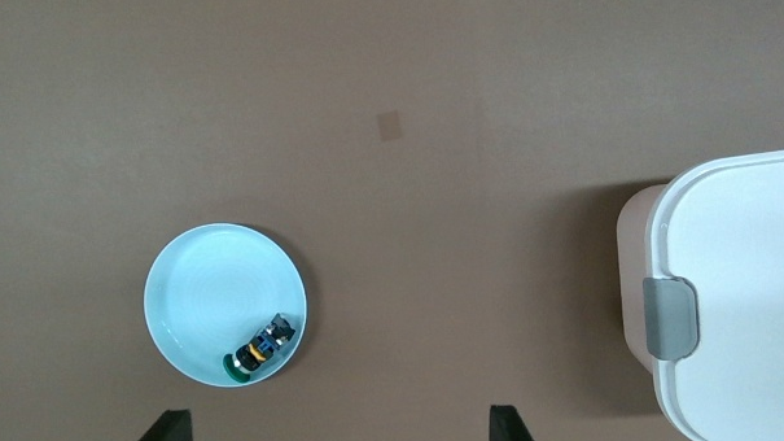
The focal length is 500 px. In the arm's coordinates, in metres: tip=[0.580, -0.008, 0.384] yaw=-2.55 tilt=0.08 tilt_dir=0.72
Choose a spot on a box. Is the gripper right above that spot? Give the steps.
Box: pixel (722, 313)
Going straight down, the gripper lands at: (394, 247)
Offset right in the image ≈ 0.259 m
Offset up in the image ≈ -0.032 m
Image right, in the arm's axes = (cos(yaw), sin(yaw)) = (cos(-2.55), sin(-2.55)) = (-0.830, -0.558)
Image up, in the arm's axes = (-sin(yaw), cos(yaw)) = (0.558, -0.830)
Move = offset right × image right + offset up × image up = 0.259 × (-0.830, -0.558) + (-0.032) × (0.558, -0.830) = (-0.233, -0.118) m
New position = tip + move = (0.580, -0.008) + (-0.233, -0.118) = (0.347, -0.126) m
Distance to move = √((-0.233)² + (-0.118)²) = 0.261 m
Lined up (within 0.02 m)? 0.261 ≥ 0.02, so no
